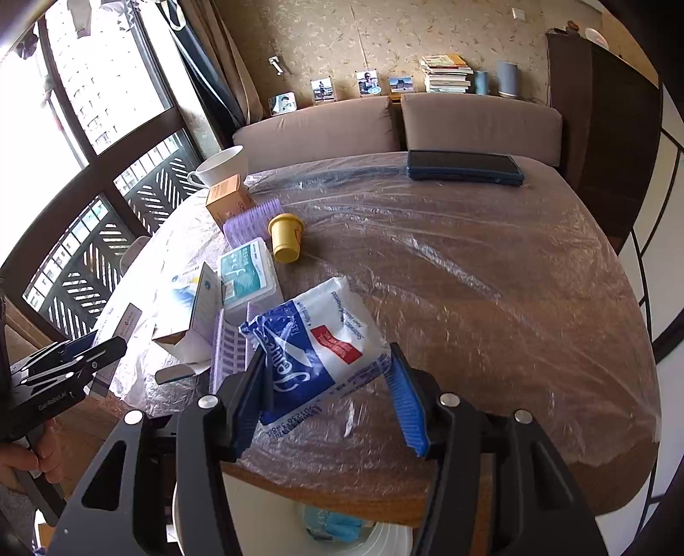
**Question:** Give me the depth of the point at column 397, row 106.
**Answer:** 110.9 centimetres

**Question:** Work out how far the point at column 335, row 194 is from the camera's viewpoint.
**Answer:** 32.6 centimetres

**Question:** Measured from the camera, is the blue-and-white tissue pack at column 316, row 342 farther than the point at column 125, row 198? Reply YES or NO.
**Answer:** NO

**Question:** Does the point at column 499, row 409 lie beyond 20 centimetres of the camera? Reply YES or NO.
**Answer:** NO

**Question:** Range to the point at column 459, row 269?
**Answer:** 20.5 centimetres

